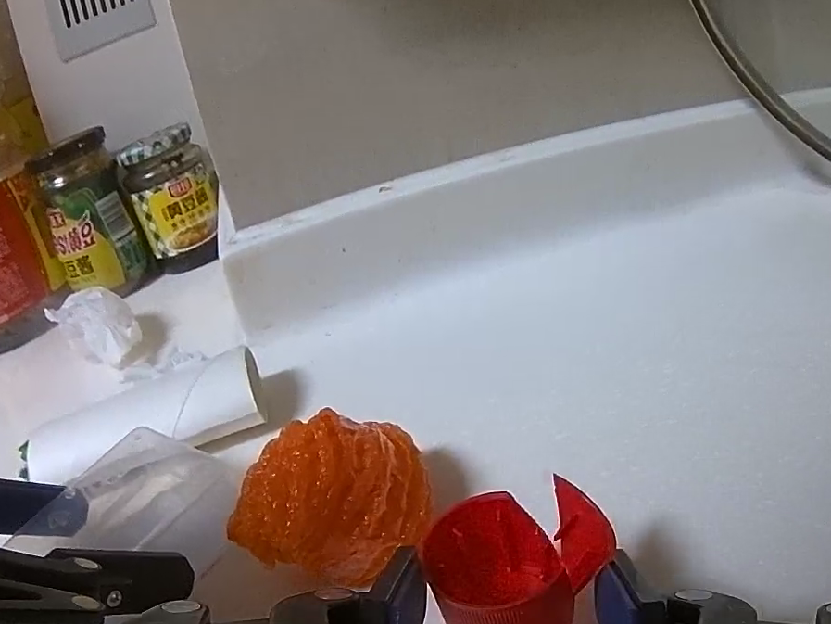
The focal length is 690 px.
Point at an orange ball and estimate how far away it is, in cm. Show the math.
Position in the image: (334, 491)
Endpoints: (314, 575), (356, 422)
Apparent size = √((356 − 314)² + (575 − 422)²) = 159 px
Real size ≈ 4.6 cm
Distance from the camera = focal length × real size ÷ apparent size = 690 × 4.6 ÷ 159 = 20.0 cm
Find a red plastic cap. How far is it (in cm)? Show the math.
Position in the image: (504, 588)
Endpoints: (439, 605), (612, 532)
Apparent size = √((612 − 439)² + (605 − 532)²) = 188 px
Real size ≈ 3.8 cm
Distance from the camera = focal length × real size ÷ apparent size = 690 × 3.8 ÷ 188 = 13.9 cm
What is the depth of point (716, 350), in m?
0.275
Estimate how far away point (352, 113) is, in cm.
31.3
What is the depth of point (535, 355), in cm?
29.4
